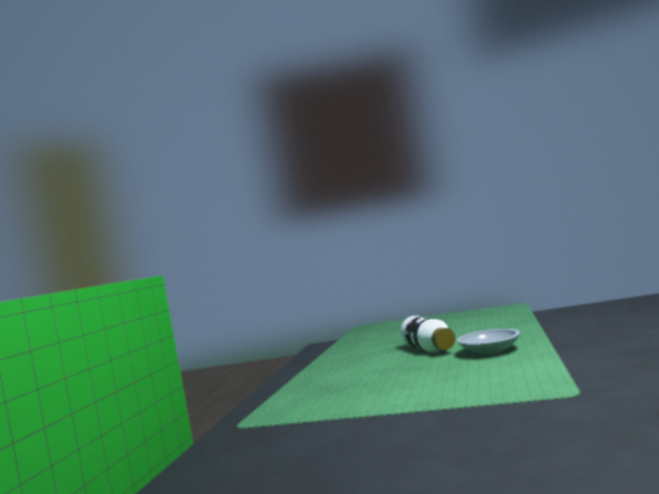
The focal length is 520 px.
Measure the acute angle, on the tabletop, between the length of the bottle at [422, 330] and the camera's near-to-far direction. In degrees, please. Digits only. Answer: 16
